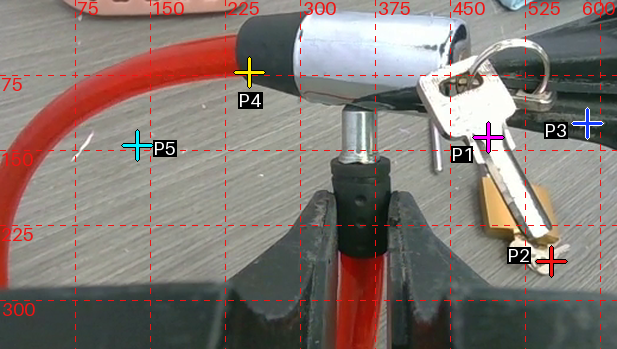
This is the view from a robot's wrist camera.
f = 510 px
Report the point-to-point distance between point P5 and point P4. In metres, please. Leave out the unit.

0.233

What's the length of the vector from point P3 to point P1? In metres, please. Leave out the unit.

0.025

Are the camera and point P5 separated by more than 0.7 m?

no

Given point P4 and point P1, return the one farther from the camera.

point P4

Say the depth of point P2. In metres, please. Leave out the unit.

0.361

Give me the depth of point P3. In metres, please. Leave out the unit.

0.109

